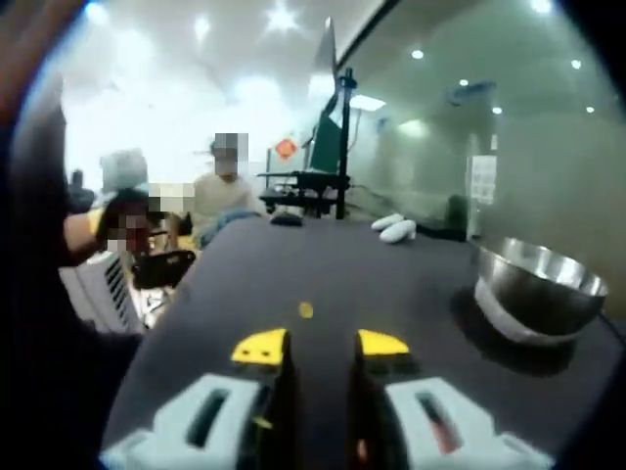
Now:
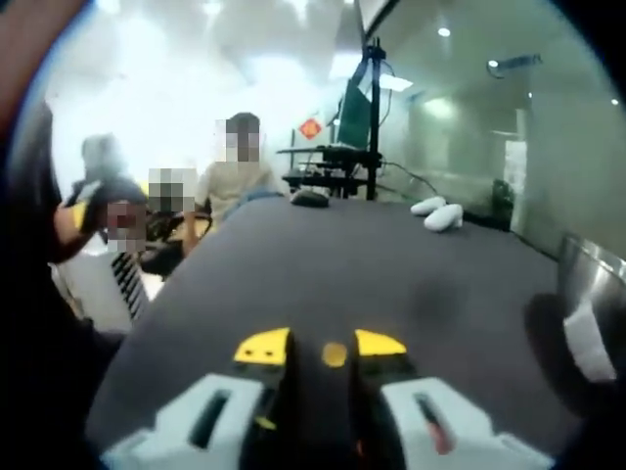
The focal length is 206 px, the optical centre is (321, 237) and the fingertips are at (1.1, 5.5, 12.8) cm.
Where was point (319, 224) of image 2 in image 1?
[296, 240]
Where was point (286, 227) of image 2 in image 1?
[268, 243]
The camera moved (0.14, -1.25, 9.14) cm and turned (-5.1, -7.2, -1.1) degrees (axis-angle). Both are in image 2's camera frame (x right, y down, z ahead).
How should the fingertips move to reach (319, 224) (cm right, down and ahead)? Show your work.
Match in image 1: (296, 240)
Lens distortion: small
With the camera's turn undone = (296, 240) rotated by (5.1, 7.2, 1.1) degrees = (322, 221)
Disparity in x = 322 - 319 = 3 px, too small to triangulate
Depth by eye ≈ 37.1 cm
Right of the camera = (x - centre x) × depth / focal length = (319 - 321) × 37.1 / 206 = -0.4 cm
Down from the camera = (y - centre y) × depth / focal length = (224 - 237) × 37.1 / 206 = -2.3 cm
From the fingertips = (right, down, depth) - fingertips = (-0.4, -2.3, 37.1) - (1.1, 5.5, 12.8) = (-1.5, -7.8, 24.3) cm
Is that point where the fingertips would close? no
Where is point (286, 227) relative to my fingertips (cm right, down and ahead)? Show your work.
Match in image 1: (268, 243)
Lens distortion: small
With the camera's turn undone = (268, 243) rotated by (5.1, 7.2, 1.1) degrees = (295, 224)
Disparity in x = 295 - 286 = 9 px, too small to triangulate
Depth by eye ≈ 34.9 cm
Right of the camera = (x - centre x) × depth / focal length = (286 - 321) × 34.9 / 206 = -5.9 cm
Down from the camera = (y - centre y) × depth / focal length = (227 - 237) × 34.9 / 206 = -1.7 cm
From the fingertips = (right, down, depth) - fingertips = (-5.9, -1.7, 34.9) - (1.1, 5.5, 12.8) = (-7.0, -7.2, 22.1) cm
Is that point where the fingertips would close? no
